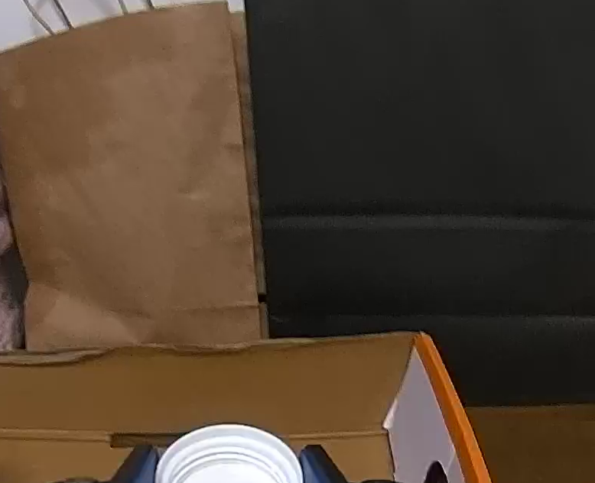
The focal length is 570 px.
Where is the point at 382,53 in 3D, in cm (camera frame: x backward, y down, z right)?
(-31.0, -10.8, 5.0)

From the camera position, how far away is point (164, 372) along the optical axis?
32.3 centimetres

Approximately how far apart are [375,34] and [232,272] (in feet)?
0.630

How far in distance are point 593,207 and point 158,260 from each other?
11.66 inches

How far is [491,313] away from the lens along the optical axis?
34.5 cm

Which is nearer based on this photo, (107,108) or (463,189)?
(463,189)

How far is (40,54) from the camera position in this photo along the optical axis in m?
0.389

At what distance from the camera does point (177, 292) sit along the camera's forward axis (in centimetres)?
40.3

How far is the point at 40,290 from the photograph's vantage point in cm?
44.5

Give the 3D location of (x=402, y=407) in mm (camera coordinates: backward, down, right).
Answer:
(-317, 95, 63)

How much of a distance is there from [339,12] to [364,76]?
0.129 feet

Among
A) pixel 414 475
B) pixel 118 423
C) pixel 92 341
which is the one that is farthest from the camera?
pixel 92 341

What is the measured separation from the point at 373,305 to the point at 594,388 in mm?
171

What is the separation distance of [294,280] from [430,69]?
0.502ft

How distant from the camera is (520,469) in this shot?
11.79 inches

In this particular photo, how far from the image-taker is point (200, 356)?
0.319m

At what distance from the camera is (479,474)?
201 millimetres

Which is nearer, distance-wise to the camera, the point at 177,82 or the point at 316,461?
the point at 316,461

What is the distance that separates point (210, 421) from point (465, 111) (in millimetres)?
240

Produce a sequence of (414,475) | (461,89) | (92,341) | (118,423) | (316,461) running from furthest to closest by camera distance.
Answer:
(92,341) → (118,423) → (461,89) → (414,475) → (316,461)

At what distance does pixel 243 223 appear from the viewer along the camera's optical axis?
15.61 inches

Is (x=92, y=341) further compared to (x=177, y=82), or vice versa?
(x=92, y=341)

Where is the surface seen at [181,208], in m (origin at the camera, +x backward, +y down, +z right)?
(-0.392, -0.024, -0.080)
